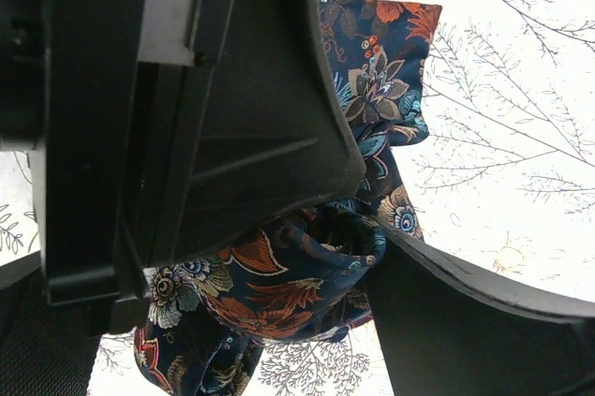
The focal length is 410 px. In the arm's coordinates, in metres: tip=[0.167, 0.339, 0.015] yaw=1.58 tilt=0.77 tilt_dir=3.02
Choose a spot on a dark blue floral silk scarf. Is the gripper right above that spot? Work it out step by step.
Dark blue floral silk scarf: at (275, 290)
Spot straight below the gripper: (240, 225)
Offset right in the picture ~ 0.004 m
Offset up in the picture ~ -0.006 m
Picture right, in the arm's axes = (cos(yaw), sin(yaw)) = (cos(1.58), sin(1.58)) = (-0.009, 1.000)
Picture up, in the arm's axes = (-sin(yaw), cos(yaw)) = (-1.000, -0.009)
Move = offset right * picture right + offset up * picture up = 0.004 * (-0.009, 1.000) + (-0.006) * (-1.000, -0.009) = (0.006, 0.004) m
Target = tip + move = (0.167, 0.339) + (0.006, 0.004) = (0.173, 0.343) m
Distance to move = sqrt(0.006**2 + 0.004**2) = 0.007 m
Lined up (within 0.02 m)? 0.007 < 0.02, so yes
